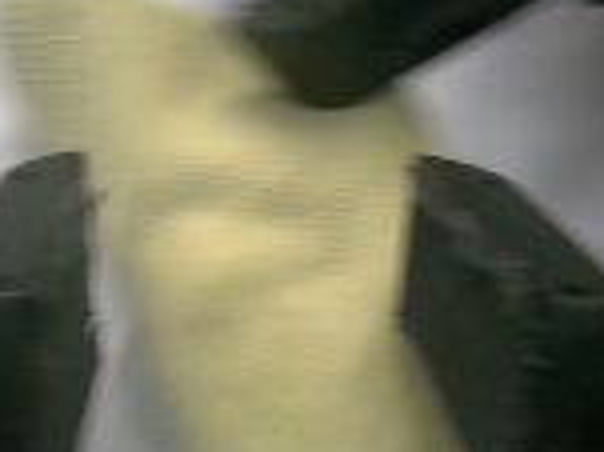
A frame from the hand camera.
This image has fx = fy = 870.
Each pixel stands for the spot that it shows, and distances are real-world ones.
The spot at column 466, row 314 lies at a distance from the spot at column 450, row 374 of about 0.8 cm.
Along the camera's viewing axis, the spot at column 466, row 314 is 8.1 cm out.
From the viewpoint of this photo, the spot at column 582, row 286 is 7.4 cm away.
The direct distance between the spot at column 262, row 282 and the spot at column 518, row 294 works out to 3.8 cm.
